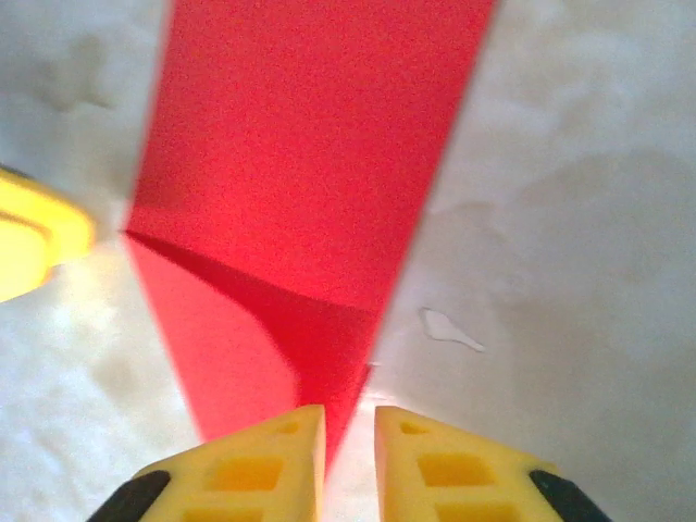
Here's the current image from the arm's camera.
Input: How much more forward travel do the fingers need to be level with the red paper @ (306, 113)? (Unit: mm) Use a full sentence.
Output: Along the tool axis, the red paper @ (306, 113) sits beyond the tool tip by 52 millimetres.
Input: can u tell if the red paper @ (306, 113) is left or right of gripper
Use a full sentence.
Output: For alignment with the red paper @ (306, 113), the direction of travel is left.
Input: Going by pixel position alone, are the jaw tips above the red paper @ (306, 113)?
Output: No.
